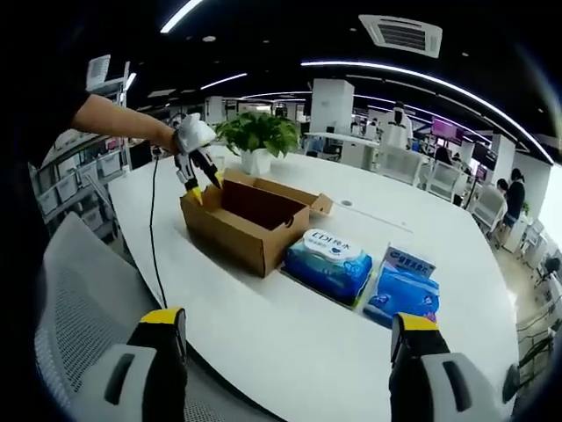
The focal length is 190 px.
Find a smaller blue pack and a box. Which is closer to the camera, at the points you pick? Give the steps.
Smaller blue pack: pixel (325, 261), depth: about 29.4 cm
Box: pixel (255, 217), depth: about 48.8 cm
Depths: 29.4 < 48.8
Closer: smaller blue pack
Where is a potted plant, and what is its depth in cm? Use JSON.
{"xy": [262, 135], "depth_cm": 70.8}
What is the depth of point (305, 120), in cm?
535.8
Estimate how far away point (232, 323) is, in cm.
24.8
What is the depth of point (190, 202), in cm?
38.0
